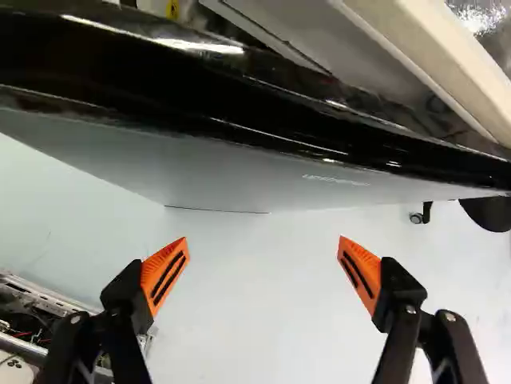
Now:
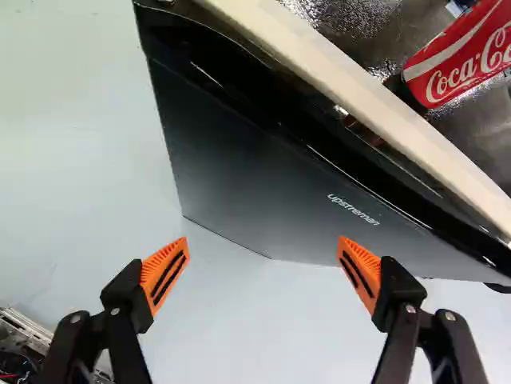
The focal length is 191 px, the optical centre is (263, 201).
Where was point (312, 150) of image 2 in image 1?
moved
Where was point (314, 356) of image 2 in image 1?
[312, 296]
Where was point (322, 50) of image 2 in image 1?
out of view
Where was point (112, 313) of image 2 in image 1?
on the gripper
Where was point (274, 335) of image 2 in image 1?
[274, 281]
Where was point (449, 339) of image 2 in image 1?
on the gripper
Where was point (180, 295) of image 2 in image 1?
hidden
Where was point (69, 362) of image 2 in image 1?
on the gripper
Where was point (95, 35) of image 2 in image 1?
out of view
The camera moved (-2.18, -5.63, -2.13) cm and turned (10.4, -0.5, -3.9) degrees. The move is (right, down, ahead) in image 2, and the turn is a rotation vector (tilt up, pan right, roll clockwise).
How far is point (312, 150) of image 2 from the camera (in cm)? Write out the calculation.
In image 1: it moved, so can't triangulate
Estimated depth ≈ 16.5 cm
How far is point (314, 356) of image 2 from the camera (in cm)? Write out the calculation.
In image 1: (312, 296)
Lens distortion: small
With the camera's turn undone = (312, 296) rotated by (-10.4, 0.5, 3.9) degrees = (311, 348)
Disparity in y = 348 - 356 = -8 px, too small to triangulate
Estimated depth ≈ 90.1 cm
